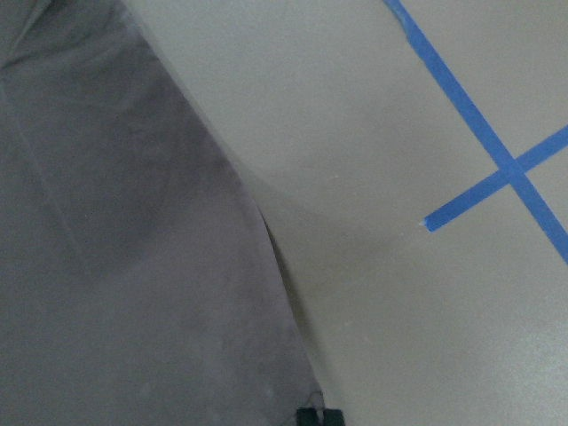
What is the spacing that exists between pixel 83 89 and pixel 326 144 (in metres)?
0.175

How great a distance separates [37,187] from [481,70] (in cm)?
30.4

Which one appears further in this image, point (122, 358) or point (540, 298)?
point (122, 358)

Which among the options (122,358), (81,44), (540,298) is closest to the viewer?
(540,298)

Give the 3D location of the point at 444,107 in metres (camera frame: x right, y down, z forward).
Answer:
(0.098, -0.064, 0.252)

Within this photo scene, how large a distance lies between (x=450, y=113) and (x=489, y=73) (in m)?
0.033

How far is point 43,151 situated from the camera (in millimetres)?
289

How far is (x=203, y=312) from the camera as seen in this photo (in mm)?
259

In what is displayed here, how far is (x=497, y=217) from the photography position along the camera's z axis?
0.803ft

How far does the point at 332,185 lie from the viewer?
0.261 metres

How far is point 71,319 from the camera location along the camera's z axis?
27.5cm

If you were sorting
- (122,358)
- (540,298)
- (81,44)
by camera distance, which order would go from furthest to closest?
(81,44)
(122,358)
(540,298)

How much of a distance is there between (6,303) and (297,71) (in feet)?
0.835

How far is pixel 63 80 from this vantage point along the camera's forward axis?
0.952ft

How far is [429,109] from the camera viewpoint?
25.4cm

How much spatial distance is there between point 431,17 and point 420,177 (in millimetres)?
100

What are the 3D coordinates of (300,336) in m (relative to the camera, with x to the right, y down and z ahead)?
(0.009, 0.077, 0.251)

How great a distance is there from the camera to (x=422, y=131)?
25.4 cm

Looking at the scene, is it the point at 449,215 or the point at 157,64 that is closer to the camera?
the point at 449,215

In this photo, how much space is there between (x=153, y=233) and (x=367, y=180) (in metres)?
0.145

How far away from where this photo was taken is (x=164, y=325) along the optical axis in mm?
263

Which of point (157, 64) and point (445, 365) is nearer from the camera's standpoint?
point (445, 365)

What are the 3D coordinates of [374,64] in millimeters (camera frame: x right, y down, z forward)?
(57, -93, 260)
